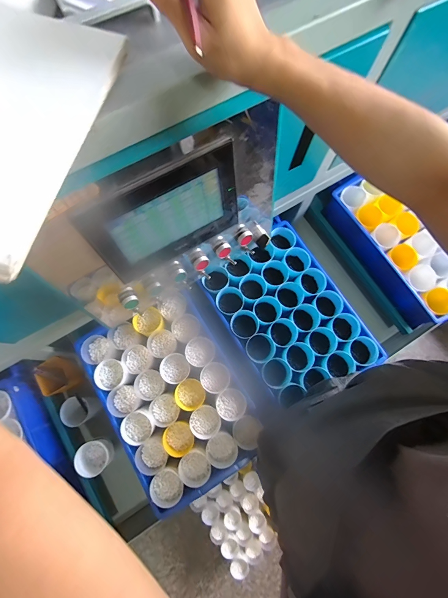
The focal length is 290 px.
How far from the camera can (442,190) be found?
26.9 centimetres

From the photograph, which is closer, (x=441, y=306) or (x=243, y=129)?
(x=243, y=129)

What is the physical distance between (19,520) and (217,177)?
0.355 meters

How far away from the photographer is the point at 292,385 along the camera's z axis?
61.6 centimetres

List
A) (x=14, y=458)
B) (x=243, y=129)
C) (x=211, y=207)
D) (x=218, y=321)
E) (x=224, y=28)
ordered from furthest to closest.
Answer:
(x=218, y=321) → (x=211, y=207) → (x=243, y=129) → (x=224, y=28) → (x=14, y=458)

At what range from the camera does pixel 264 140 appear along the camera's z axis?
0.363 meters

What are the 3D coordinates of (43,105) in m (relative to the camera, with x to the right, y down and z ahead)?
(-0.148, -0.160, 0.235)

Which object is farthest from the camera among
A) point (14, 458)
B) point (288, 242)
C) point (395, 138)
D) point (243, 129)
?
point (288, 242)

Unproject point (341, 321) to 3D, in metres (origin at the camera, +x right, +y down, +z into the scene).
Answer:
(0.279, 0.053, 0.680)

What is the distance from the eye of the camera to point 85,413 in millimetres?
671

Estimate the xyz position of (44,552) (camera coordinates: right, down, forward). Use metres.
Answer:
(-0.084, 0.119, 0.134)

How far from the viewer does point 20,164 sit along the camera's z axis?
22.3 cm

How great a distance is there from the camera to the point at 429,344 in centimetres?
132.6

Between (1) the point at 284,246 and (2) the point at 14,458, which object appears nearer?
(2) the point at 14,458

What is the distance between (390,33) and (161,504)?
82.6 centimetres

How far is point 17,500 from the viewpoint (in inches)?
5.72

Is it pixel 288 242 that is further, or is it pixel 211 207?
pixel 288 242

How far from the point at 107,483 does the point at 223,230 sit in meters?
0.677

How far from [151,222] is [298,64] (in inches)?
8.72

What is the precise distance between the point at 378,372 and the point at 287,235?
1.546 ft

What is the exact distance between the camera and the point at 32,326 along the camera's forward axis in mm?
509

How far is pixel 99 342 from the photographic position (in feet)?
2.109

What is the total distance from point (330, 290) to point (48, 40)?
610mm
